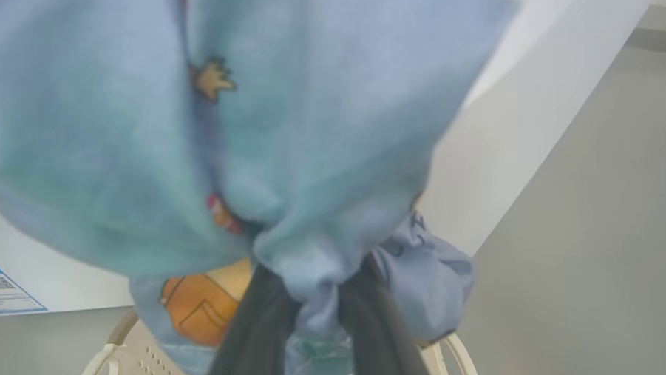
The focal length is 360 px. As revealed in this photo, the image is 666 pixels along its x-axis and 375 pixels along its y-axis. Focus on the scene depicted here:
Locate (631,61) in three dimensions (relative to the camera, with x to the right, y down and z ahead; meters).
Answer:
(0.845, -0.355, 0.980)

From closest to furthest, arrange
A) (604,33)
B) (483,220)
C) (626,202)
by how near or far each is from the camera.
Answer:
(604,33), (483,220), (626,202)

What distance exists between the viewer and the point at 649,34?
3.369 ft

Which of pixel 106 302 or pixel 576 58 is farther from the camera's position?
pixel 106 302

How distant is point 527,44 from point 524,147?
0.338 feet

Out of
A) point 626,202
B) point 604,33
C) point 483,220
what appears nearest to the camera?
point 604,33

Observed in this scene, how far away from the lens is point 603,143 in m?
0.719

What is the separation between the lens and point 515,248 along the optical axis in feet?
1.744

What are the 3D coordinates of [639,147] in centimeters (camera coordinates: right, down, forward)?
(62.7, -8.1, 72.5)

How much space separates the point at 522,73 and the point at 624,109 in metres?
0.794

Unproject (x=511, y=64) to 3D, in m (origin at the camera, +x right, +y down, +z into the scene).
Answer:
(0.119, -0.081, 0.235)

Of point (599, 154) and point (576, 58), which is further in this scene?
point (599, 154)

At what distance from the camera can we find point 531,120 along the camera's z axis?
0.913 feet

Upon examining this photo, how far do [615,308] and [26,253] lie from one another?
2.204 ft

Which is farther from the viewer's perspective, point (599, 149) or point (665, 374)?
point (599, 149)

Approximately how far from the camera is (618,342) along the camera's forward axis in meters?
0.454

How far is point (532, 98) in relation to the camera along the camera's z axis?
26.0cm

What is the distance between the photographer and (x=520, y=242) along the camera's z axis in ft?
1.772

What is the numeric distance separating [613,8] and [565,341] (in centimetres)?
39.6

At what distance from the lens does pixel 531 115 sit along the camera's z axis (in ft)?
0.901

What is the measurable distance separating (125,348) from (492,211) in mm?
354

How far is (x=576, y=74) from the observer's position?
249 millimetres

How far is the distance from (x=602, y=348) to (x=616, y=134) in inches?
19.77
